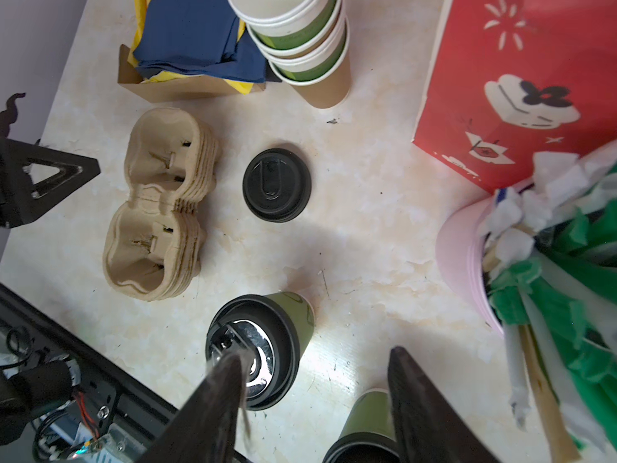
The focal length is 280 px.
Q: Which side of the brown pulp cup carrier at (156, 235) would you tap to send it away from the middle of the picture, left or right?
A: right
Q: Which image direction, left or right, takes a centred tool away from the brown pulp cup carrier at (156, 235)?
A: right
